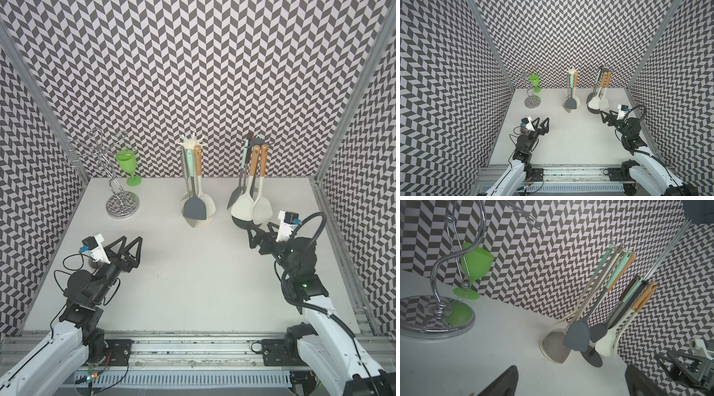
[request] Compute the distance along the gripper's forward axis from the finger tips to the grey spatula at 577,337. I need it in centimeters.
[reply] 21
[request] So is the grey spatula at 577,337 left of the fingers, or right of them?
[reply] right
